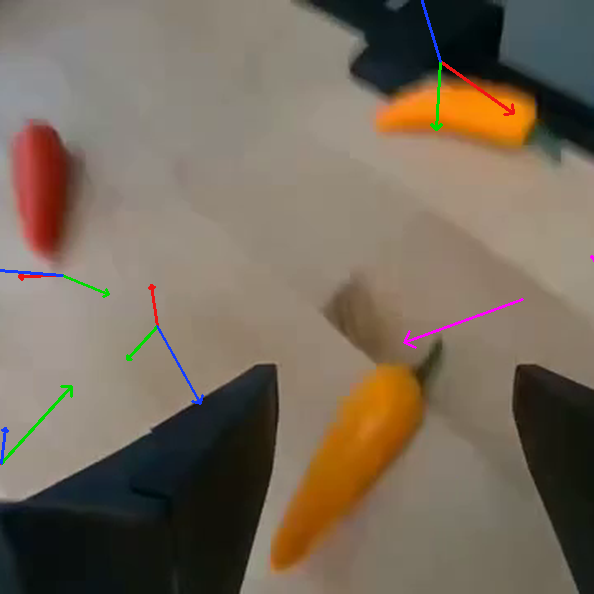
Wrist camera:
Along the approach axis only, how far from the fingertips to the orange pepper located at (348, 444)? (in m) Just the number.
0.008
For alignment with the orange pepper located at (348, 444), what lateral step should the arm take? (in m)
0.011 left
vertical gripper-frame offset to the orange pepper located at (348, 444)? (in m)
0.018 down
